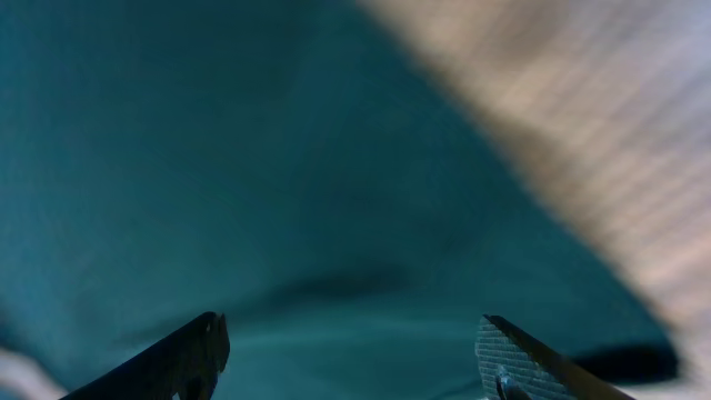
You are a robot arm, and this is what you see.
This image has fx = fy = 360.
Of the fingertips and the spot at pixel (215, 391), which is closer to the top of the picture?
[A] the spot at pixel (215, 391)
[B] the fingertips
[B] the fingertips
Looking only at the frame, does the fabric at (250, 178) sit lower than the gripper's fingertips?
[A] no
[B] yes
[A] no
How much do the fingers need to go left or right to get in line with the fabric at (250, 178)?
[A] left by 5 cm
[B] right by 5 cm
[A] left by 5 cm
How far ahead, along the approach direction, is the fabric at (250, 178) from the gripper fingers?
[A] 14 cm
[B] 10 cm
[B] 10 cm
